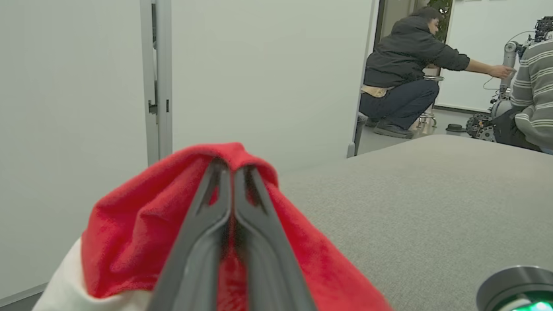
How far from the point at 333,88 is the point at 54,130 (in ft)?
3.367

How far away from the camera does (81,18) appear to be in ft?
2.047

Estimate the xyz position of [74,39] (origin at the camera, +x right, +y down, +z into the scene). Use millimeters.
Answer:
(-426, -250, 624)

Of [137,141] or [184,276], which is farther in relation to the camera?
[137,141]

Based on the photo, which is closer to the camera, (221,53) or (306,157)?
(221,53)

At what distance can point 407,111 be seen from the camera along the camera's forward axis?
7.974 feet

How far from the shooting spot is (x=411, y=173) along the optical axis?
31.04 inches

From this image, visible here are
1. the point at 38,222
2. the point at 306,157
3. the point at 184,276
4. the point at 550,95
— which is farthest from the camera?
the point at 550,95

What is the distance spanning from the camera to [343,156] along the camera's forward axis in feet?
5.027

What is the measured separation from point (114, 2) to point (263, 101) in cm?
54.7

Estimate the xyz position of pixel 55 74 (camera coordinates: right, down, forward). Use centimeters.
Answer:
(-46.4, -17.2, 61.3)

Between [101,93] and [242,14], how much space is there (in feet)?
1.534

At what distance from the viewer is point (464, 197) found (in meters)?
0.685

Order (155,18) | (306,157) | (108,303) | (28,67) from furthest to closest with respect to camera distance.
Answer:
(306,157)
(155,18)
(28,67)
(108,303)

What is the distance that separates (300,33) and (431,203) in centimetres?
72.3

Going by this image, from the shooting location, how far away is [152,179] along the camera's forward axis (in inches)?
4.07

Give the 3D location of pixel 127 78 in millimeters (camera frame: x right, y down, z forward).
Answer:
(-356, -187, 731)

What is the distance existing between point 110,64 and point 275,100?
570mm

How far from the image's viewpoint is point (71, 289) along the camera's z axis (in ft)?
0.324

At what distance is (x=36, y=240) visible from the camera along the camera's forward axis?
2.171 feet

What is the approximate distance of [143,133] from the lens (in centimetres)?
79.8

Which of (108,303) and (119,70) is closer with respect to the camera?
(108,303)

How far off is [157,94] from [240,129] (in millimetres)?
312
